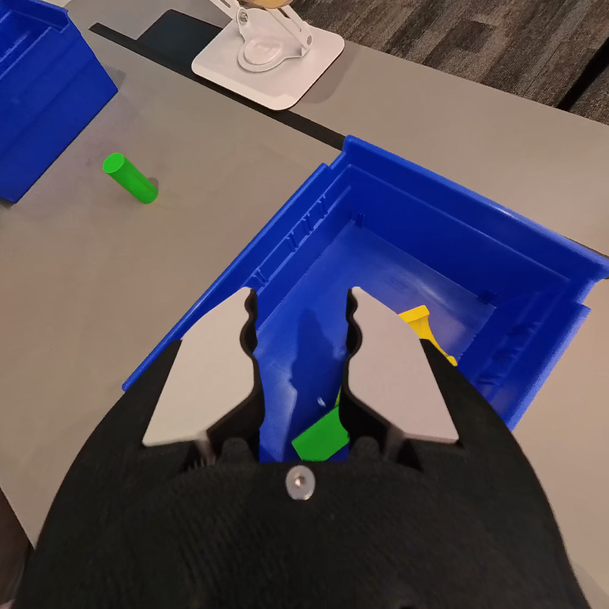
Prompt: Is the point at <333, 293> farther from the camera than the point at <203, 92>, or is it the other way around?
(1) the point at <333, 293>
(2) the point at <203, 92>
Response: 2

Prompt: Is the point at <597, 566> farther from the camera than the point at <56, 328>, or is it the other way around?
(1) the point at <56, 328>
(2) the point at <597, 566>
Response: 1

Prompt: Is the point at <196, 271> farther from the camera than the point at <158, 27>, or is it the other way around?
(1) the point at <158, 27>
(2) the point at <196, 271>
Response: 1

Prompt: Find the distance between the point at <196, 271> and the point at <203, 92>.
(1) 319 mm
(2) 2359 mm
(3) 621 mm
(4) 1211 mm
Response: 1

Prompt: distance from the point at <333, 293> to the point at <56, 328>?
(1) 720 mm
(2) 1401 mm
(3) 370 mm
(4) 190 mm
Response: 3

